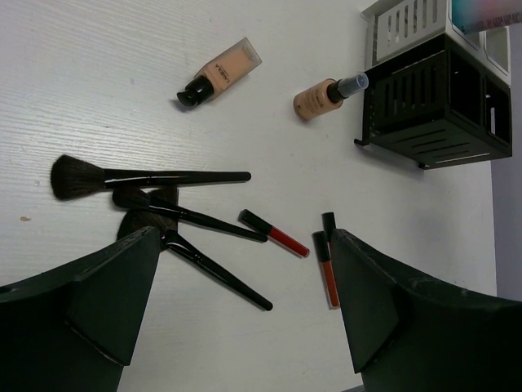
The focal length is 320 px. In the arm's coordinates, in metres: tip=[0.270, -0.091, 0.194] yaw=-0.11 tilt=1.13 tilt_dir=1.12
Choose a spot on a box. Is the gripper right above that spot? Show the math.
Box: at (440, 107)
Spot straight below the gripper: (140, 238)
Error right in the image ≈ 0.294 m
Error up in the image ≈ 0.150 m
Image right, in the arm's axes = (cos(yaw), sin(yaw)) = (cos(-0.11), sin(-0.11)) = (0.994, -0.110)
Image up, in the arm's axes = (-sin(yaw), cos(yaw)) = (0.110, 0.994)
Move = error right × image right + error up × image up = 0.294 × (0.994, -0.110) + 0.150 × (0.110, 0.994) = (0.309, 0.117) m
Target = tip + move = (0.270, -0.091) + (0.309, 0.117) = (0.579, 0.026) m
Distance to move = √(0.309² + 0.117²) = 0.330 m
Lined up (within 0.02 m)? 0.330 ≥ 0.02, so no
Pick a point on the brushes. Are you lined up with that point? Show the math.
Brushes: at (156, 175)
Spot straight below the gripper: (140, 238)
Error right in the image ≈ 0.009 m
Error up in the image ≈ 0.059 m
Image right, in the arm's axes = (cos(yaw), sin(yaw)) = (cos(-0.11), sin(-0.11)) = (0.994, -0.110)
Image up, in the arm's axes = (-sin(yaw), cos(yaw)) = (0.110, 0.994)
Move = error right × image right + error up × image up = 0.009 × (0.994, -0.110) + 0.059 × (0.110, 0.994) = (0.015, 0.058) m
Target = tip + move = (0.270, -0.091) + (0.015, 0.058) = (0.285, -0.033) m
Distance to move = √(0.015² + 0.058²) = 0.060 m
Lined up (within 0.02 m)? 0.060 ≥ 0.02, so no
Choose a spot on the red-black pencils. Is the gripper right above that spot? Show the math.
Red-black pencils: at (277, 233)
Spot straight below the gripper: (140, 238)
Error right in the image ≈ 0.150 m
Error up in the image ≈ 0.008 m
Image right, in the arm's axes = (cos(yaw), sin(yaw)) = (cos(-0.11), sin(-0.11)) = (0.994, -0.110)
Image up, in the arm's axes = (-sin(yaw), cos(yaw)) = (0.110, 0.994)
Move = error right × image right + error up × image up = 0.150 × (0.994, -0.110) + 0.008 × (0.110, 0.994) = (0.150, -0.009) m
Target = tip + move = (0.270, -0.091) + (0.150, -0.009) = (0.420, -0.100) m
Distance to move = √(0.150² + (-0.009)²) = 0.150 m
Lined up (within 0.02 m)? 0.150 ≥ 0.02, so no
